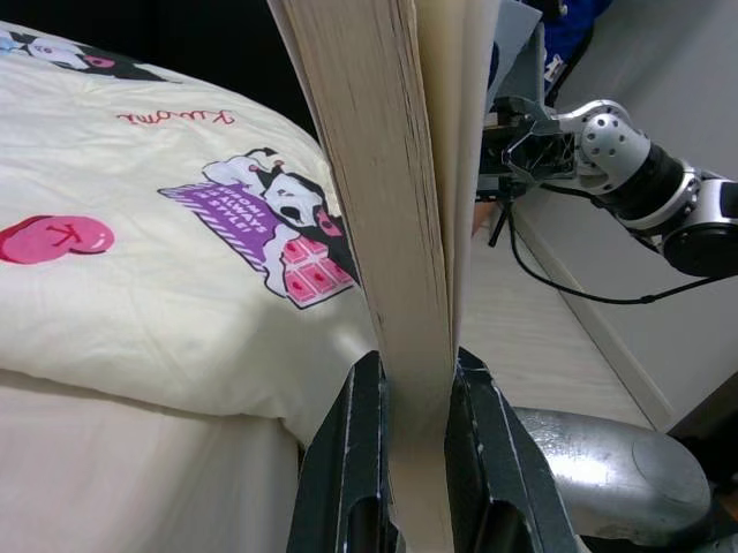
The z-distance from the camera to the spot at pixel [25, 171] is 15.4 inches.
The z-distance from the camera to the spot at pixel [271, 249] is 15.7 inches.
The z-distance from the camera to the spot at pixel [318, 16] is 2.5 inches.
The z-distance from the camera to the spot at pixel [81, 527] is 9.4 inches.
The z-distance from the camera to the spot at pixel [352, 38] is 2.5 inches.
The z-distance from the camera to the spot at pixel [300, 368] is 13.3 inches.
